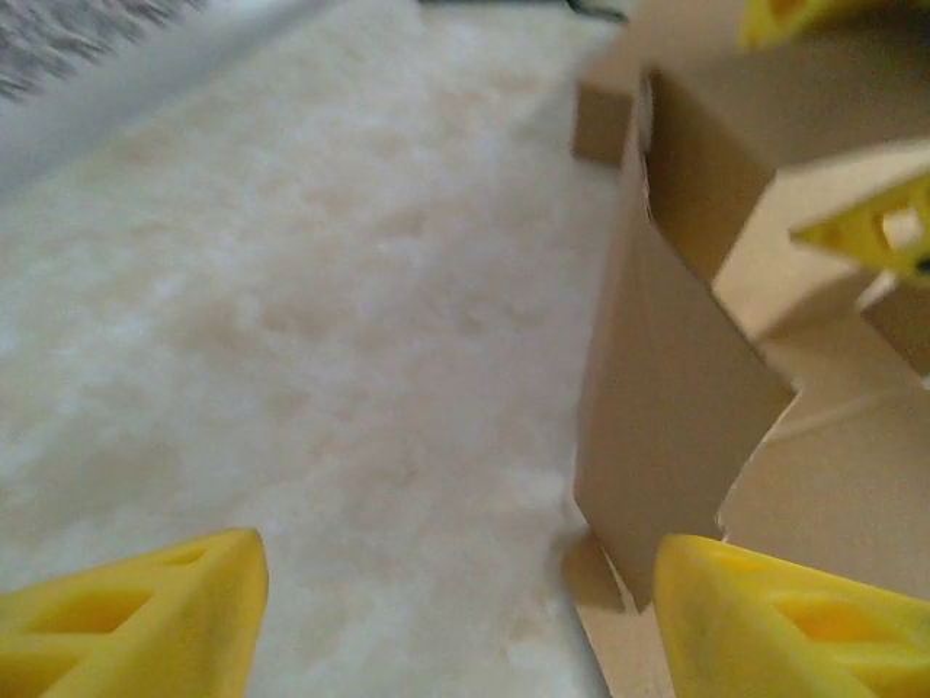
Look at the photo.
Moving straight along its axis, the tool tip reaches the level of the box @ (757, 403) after 0.7 in.
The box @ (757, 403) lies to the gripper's right.
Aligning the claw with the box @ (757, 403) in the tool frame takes 2.1 in right and 0.8 in up.
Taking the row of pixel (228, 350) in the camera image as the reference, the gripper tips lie below it.
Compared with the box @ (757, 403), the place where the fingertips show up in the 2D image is lower.
